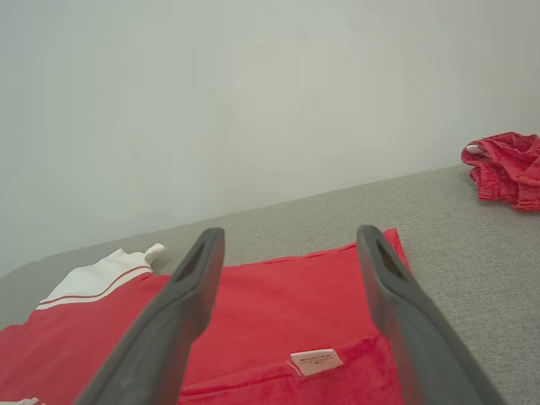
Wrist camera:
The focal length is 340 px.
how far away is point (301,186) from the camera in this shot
67.4 cm

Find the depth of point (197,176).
70.8 cm

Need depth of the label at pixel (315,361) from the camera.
19.4 cm

